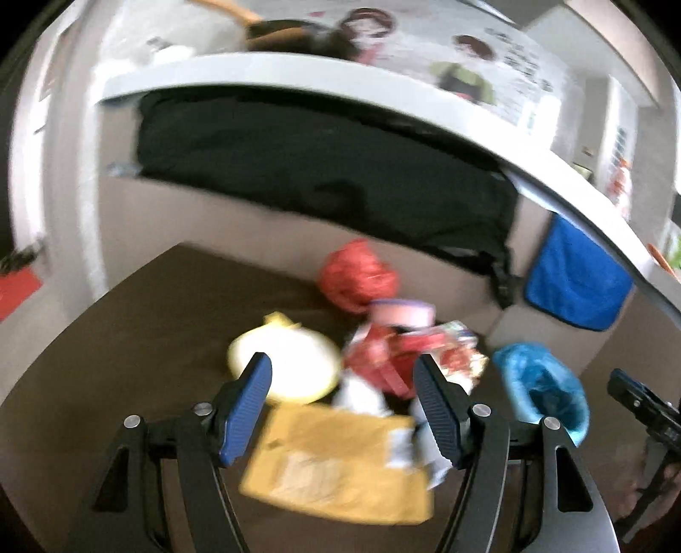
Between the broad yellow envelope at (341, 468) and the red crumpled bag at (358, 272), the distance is 24 centimeters.
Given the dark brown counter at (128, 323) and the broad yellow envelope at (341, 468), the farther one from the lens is the dark brown counter.
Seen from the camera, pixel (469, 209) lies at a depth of 34 centimeters.
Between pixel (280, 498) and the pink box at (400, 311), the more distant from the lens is the pink box at (400, 311).
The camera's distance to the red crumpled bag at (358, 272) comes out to 35 centimeters.
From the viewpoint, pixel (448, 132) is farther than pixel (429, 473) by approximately 11 centimeters.
